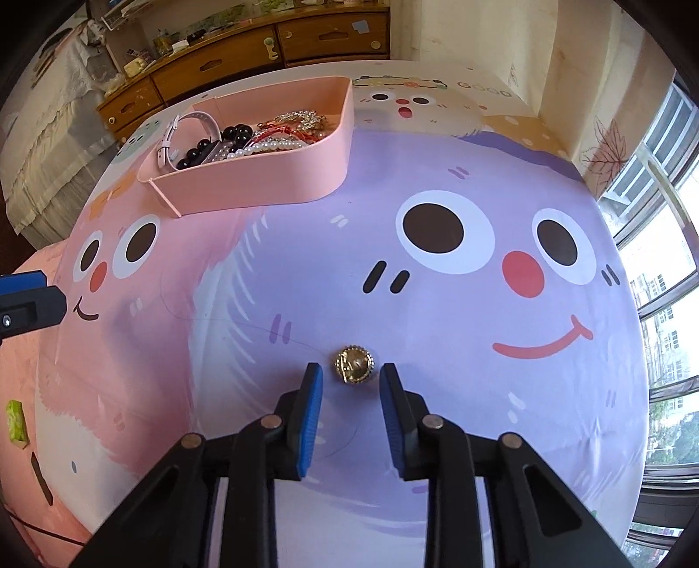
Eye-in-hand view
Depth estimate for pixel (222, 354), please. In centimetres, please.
14.3 cm
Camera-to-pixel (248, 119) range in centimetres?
22.0 cm
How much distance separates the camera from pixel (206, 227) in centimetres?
18.0 cm
